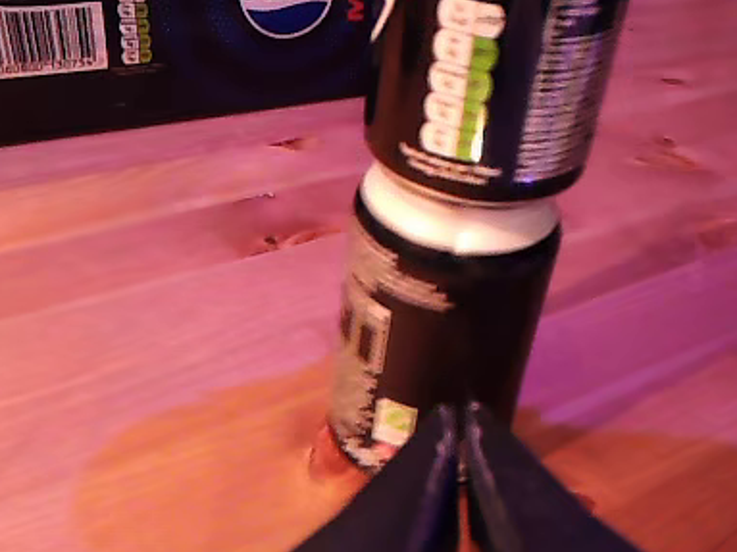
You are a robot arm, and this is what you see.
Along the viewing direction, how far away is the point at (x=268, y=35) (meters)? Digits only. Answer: 0.488
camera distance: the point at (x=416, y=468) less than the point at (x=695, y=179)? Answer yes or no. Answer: Yes
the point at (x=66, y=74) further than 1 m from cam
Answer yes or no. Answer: No
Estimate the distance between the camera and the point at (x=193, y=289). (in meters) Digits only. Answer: 0.375
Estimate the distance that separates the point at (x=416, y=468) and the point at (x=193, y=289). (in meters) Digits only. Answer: 0.278
